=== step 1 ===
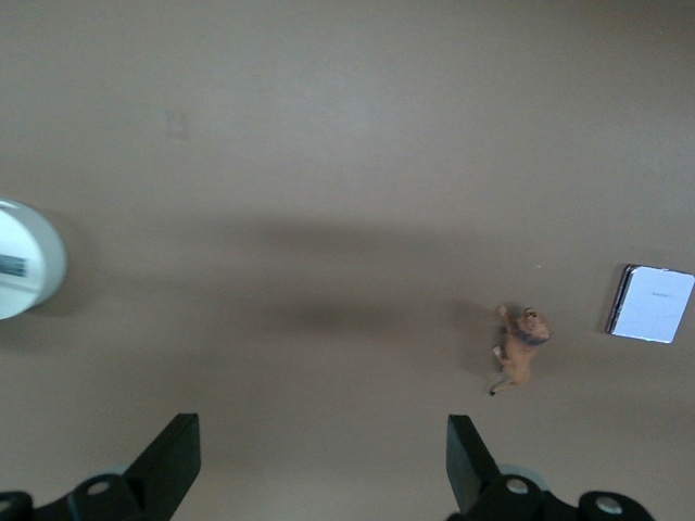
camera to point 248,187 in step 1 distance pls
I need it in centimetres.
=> about 43.2 centimeters
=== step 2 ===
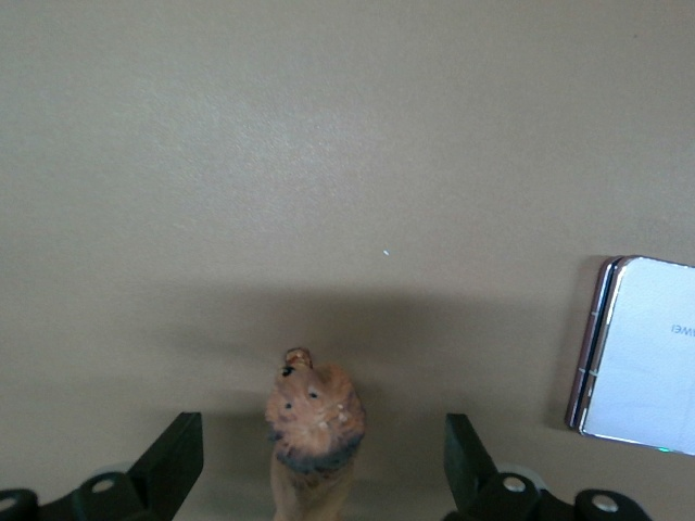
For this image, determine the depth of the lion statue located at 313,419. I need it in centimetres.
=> about 13.0 centimeters
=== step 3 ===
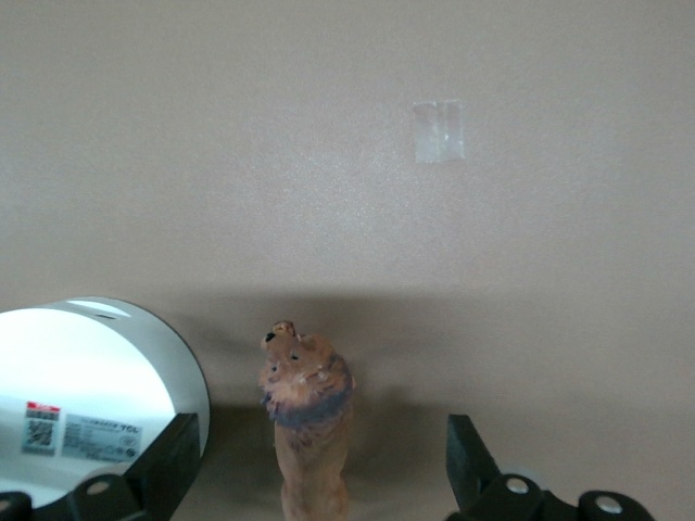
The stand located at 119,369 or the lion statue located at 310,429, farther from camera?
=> the stand
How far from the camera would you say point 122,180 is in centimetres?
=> about 20.7 centimeters
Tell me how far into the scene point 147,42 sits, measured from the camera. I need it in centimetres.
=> about 20.4 centimeters
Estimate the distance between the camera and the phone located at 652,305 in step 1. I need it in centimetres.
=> about 47.9 centimeters
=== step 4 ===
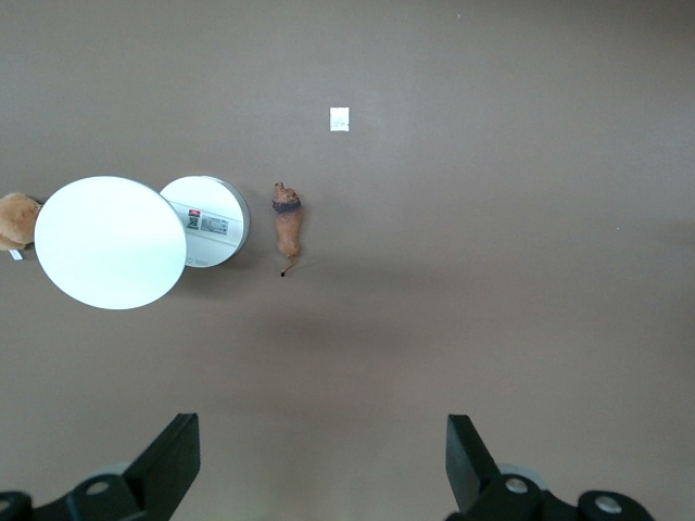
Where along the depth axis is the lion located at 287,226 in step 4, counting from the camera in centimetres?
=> about 52.0 centimeters
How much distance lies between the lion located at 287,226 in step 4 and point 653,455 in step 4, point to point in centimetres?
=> about 67.1 centimeters
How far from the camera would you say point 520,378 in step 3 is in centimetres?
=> about 21.0 centimeters
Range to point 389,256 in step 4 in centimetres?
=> about 58.5 centimeters
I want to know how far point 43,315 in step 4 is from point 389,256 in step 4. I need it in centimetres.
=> about 49.4 centimeters
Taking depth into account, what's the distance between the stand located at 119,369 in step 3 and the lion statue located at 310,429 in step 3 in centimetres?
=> about 9.0 centimeters
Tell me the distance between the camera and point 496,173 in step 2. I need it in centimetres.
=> about 19.3 centimeters
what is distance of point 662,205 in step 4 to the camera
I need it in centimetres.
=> about 57.9 centimeters
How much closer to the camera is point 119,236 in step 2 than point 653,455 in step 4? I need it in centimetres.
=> 47.3 centimeters
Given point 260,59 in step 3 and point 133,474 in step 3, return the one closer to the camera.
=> point 133,474 in step 3
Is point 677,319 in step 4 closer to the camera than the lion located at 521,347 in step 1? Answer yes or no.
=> no
